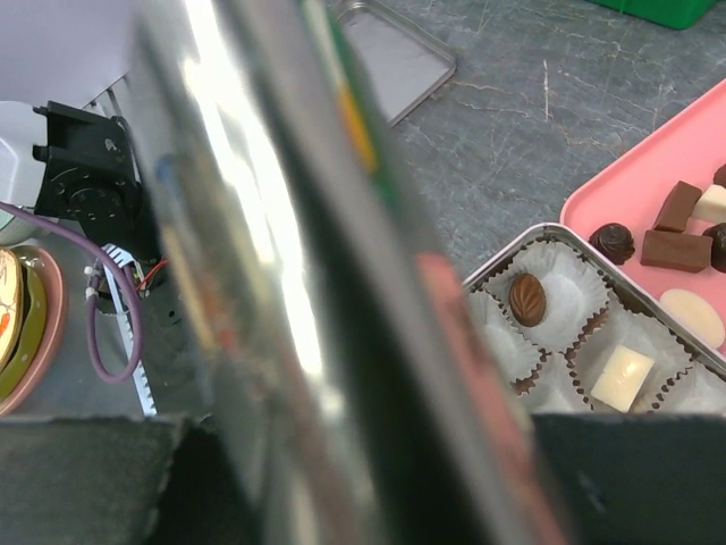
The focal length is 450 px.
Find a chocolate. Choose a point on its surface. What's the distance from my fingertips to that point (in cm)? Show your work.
Where the fingertips would meet: at (355, 335), depth ≈ 14.9 cm
Chocolate: at (610, 239), depth ≈ 29.5 cm
Forward = object depth − fingertip depth = 29.5 − 14.9 = 14.6 cm
Right of the fingertips ≈ 16.9 cm
Down from the fingertips ≈ -4.4 cm
Distance = √(forward² + right² + down²) = √(14.6² + 16.9² + (-4.4)²) = 22.8 cm
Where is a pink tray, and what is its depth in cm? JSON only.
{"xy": [686, 150], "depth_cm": 31.3}
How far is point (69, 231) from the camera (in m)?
0.34
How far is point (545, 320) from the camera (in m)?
0.30
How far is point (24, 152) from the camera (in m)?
0.30
